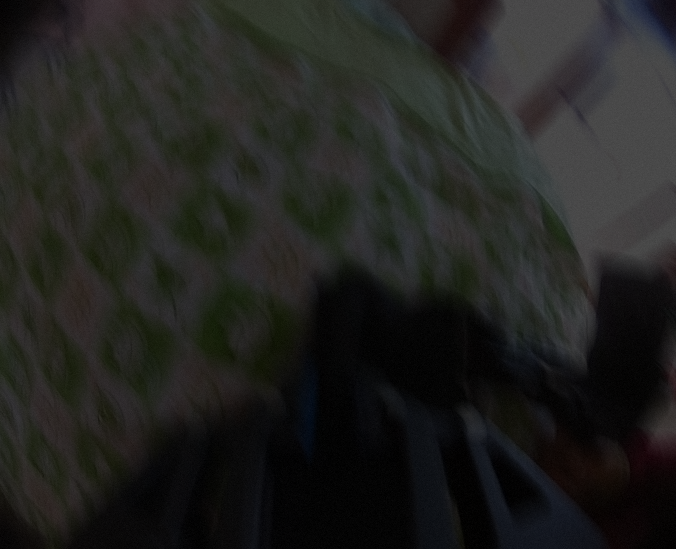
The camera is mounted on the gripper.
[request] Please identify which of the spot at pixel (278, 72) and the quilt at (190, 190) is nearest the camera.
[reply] It's the quilt at (190, 190).
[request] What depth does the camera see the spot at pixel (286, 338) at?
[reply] 12.9 centimeters, roughly.
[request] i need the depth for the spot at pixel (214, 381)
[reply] It's roughly 11.3 centimeters from the lens.
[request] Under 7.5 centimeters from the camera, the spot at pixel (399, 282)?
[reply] no
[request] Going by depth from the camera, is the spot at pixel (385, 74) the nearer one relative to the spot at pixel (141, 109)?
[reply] no
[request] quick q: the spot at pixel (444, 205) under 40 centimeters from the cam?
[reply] yes
